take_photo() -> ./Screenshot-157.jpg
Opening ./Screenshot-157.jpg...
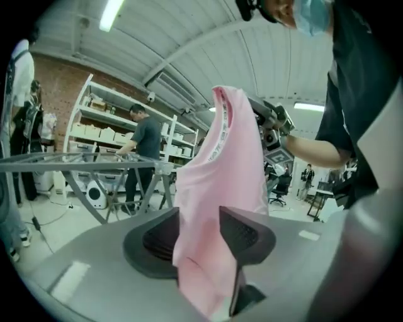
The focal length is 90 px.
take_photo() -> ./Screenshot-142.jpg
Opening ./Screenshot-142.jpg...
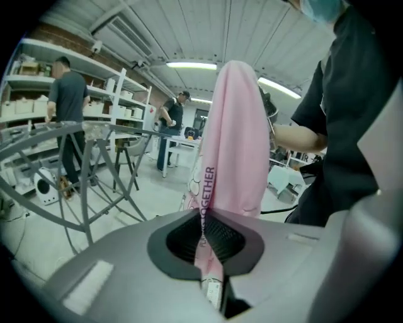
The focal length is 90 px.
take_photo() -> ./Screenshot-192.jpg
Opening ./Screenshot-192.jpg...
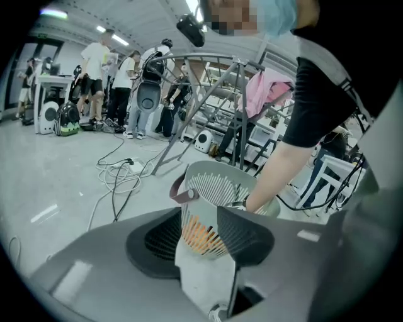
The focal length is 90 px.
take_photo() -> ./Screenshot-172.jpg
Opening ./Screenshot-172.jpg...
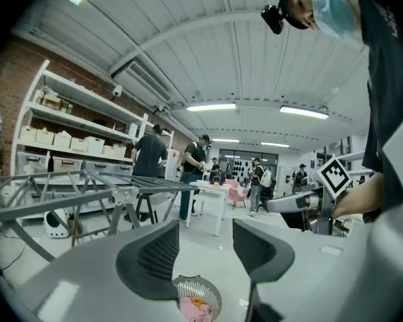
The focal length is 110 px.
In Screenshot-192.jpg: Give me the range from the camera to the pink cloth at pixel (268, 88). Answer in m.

~0.33 m.

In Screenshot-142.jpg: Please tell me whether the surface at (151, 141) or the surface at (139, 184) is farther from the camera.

The surface at (151, 141).

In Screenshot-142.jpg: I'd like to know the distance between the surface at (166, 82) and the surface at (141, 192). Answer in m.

~4.33 m.

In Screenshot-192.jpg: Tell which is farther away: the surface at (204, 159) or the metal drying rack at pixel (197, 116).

The metal drying rack at pixel (197, 116).

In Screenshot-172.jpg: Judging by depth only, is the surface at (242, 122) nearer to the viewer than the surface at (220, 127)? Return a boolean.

True

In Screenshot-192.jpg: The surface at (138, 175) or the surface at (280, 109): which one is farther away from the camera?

The surface at (280, 109).

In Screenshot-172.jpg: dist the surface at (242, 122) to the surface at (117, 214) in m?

~3.96 m.

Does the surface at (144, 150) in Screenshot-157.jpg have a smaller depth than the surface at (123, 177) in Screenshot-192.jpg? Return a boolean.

False

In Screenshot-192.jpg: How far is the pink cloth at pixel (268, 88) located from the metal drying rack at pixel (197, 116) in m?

~1.68 m.

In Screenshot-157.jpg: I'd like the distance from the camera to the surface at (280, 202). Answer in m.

~2.54 m.

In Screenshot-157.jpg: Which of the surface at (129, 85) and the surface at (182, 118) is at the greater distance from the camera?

The surface at (182, 118).

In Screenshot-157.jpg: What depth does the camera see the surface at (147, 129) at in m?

~0.99 m.

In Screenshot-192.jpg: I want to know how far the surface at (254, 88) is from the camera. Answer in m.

~0.42 m.

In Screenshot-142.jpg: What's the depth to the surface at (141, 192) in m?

~1.19 m.

